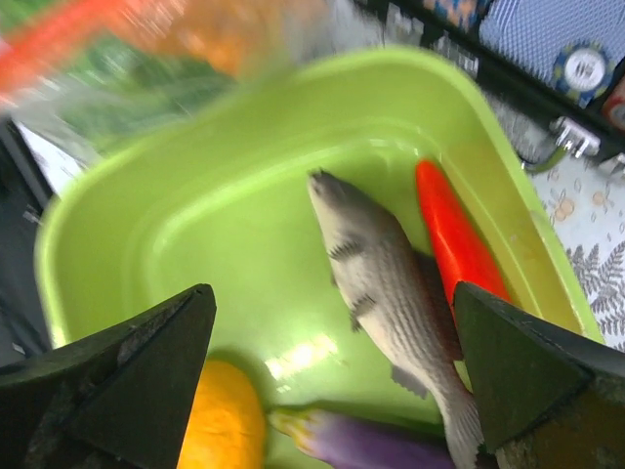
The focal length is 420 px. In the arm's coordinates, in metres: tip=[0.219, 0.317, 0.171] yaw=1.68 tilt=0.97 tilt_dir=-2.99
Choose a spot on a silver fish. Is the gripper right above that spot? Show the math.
Silver fish: at (372, 254)
Going straight down, the gripper lands at: (345, 285)
Error right in the image ~ 0.017 m
Error up in the image ~ 0.020 m
Image right, in the arm's axes = (cos(yaw), sin(yaw)) = (cos(1.68), sin(1.68)) = (-0.109, 0.994)
Image up, in the arm's axes = (-sin(yaw), cos(yaw)) = (-0.994, -0.109)
Move = error right * image right + error up * image up = 0.017 * (-0.109, 0.994) + 0.020 * (-0.994, -0.109) = (-0.022, 0.015) m
Target = tip + move = (0.219, 0.317) + (-0.022, 0.015) = (0.197, 0.332) m
Length of the move = sqrt((-0.022)**2 + 0.015**2) = 0.027 m
Lined up (within 0.02 m)? 0.027 >= 0.02, so no
